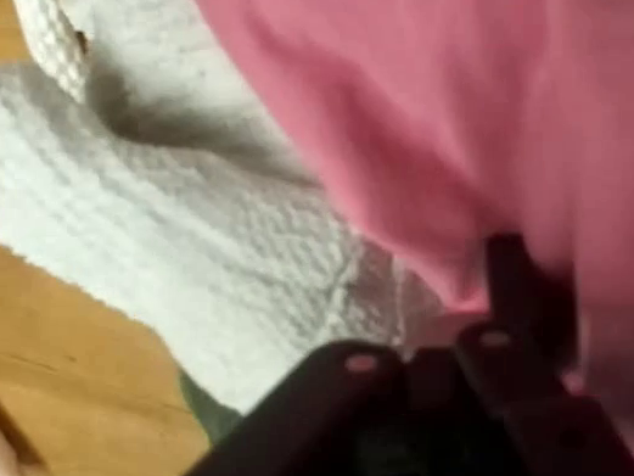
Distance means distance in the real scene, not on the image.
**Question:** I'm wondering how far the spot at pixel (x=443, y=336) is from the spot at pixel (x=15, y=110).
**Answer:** 9.0 centimeters

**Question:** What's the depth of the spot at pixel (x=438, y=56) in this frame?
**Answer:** 13.1 centimeters

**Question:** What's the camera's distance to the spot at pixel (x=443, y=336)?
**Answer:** 15.2 centimeters

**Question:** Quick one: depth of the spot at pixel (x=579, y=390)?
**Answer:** 12.4 centimeters

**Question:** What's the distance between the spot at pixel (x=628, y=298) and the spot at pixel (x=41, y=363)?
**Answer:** 30.6 centimeters

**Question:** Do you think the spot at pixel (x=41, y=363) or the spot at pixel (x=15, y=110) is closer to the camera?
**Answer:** The spot at pixel (x=15, y=110)

